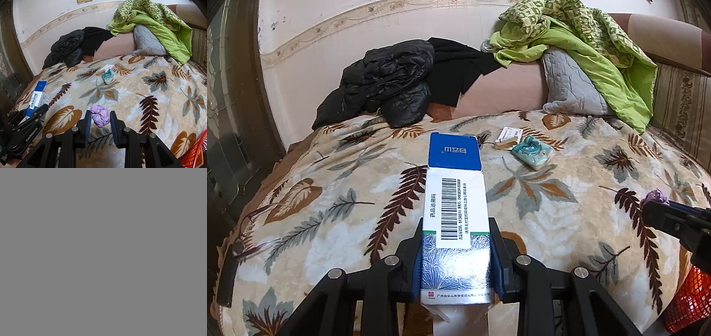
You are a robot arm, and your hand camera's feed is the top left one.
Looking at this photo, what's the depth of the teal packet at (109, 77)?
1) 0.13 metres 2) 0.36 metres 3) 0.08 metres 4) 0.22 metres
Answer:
2) 0.36 metres
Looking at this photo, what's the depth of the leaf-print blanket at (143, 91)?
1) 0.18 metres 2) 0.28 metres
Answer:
2) 0.28 metres
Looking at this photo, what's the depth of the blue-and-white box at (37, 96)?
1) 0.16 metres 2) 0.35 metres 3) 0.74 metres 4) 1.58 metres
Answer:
1) 0.16 metres
